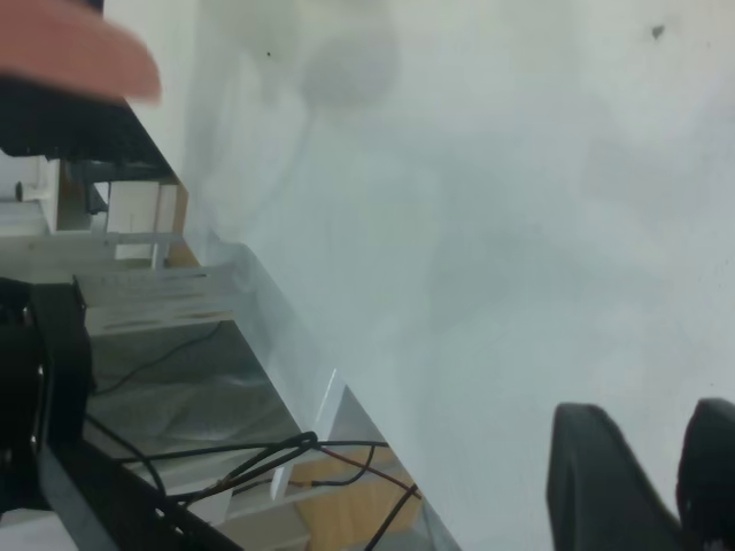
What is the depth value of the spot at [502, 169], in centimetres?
29
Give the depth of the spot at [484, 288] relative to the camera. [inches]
12
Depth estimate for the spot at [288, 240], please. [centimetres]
45
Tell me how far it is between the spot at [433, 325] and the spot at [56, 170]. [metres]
3.70
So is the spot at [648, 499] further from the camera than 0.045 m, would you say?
Yes
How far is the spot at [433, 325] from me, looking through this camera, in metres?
0.34
